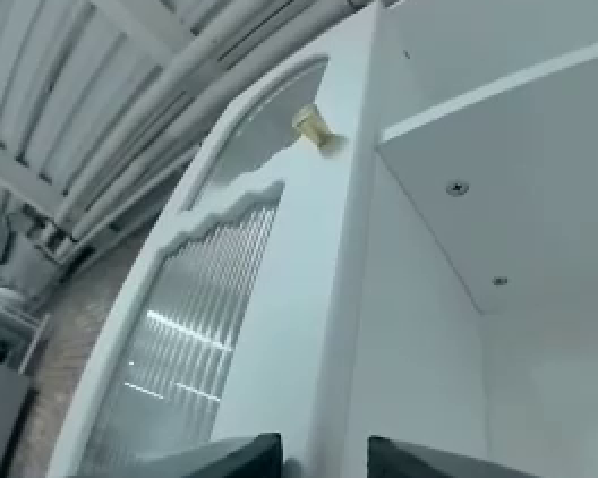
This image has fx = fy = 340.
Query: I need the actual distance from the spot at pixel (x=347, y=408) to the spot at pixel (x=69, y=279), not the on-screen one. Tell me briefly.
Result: Roughly 3622 millimeters.
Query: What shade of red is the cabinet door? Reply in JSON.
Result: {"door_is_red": false, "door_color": "white"}
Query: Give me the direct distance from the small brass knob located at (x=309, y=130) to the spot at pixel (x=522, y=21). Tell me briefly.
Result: Estimated: 385 millimeters.
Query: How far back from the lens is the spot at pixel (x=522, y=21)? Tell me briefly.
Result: Around 355 millimeters.
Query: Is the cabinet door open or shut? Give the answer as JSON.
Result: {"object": "cabinet door", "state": "open"}
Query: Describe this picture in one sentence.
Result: Seen from below, a white cabinet has a door with ribbed panes and a brass-coloured knob, with pipes and a ceiling in the background and dark gripper fingers at the bottom edge.
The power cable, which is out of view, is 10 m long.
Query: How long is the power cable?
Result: The power cable is 10 m long.
